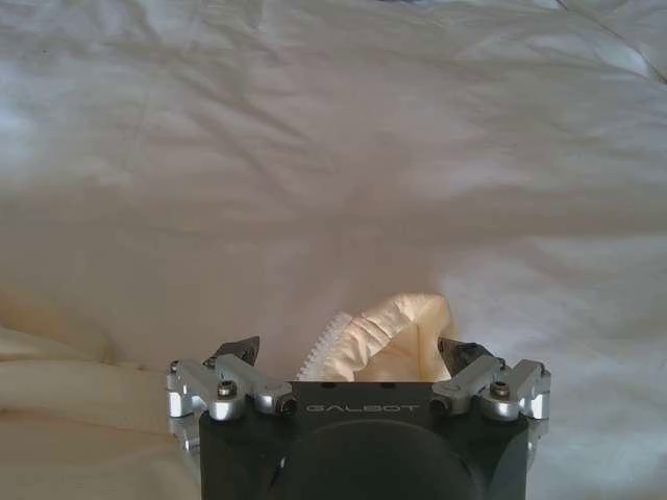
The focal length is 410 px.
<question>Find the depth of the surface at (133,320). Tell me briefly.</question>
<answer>Estimated at 24.5 cm.</answer>
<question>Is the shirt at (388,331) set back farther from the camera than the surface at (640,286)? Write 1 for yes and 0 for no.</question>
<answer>0</answer>
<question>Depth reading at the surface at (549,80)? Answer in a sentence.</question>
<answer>It's roughly 48.7 cm from the lens.</answer>
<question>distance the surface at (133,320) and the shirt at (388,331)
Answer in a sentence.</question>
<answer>The distance is about 15.2 cm.</answer>
